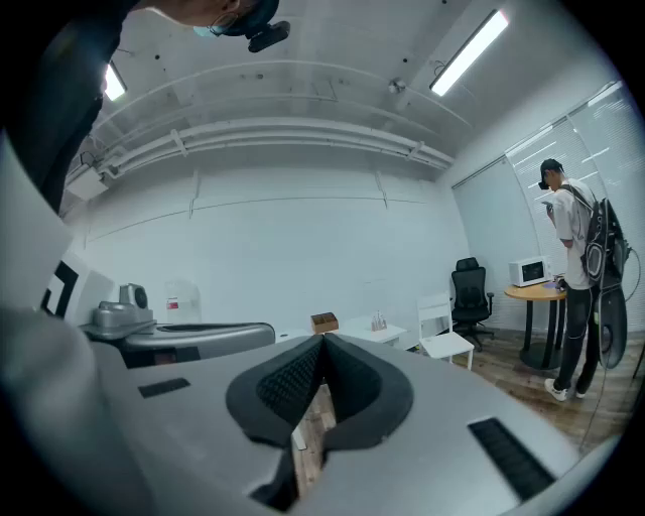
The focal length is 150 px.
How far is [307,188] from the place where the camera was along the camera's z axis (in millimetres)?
1741

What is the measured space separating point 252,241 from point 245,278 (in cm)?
39.2

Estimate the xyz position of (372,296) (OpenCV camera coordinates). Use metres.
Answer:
(0.553, 0.450, 1.682)

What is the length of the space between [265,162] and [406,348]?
300.3 cm

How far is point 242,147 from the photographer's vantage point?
166.0 centimetres

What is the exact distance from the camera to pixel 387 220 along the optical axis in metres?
1.906

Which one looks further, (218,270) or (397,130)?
(397,130)

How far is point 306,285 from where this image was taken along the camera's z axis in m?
1.548

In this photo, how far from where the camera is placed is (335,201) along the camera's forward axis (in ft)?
5.855

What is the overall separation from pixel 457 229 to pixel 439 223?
1.033 feet

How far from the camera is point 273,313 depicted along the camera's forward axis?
4.681 ft

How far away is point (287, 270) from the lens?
153.2 cm

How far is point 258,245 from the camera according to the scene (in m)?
1.509

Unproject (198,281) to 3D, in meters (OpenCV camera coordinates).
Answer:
(-1.306, 0.248, 1.304)

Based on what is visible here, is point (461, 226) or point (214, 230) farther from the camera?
point (461, 226)

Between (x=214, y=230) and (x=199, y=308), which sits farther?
(x=214, y=230)

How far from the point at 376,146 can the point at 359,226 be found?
106.0 centimetres
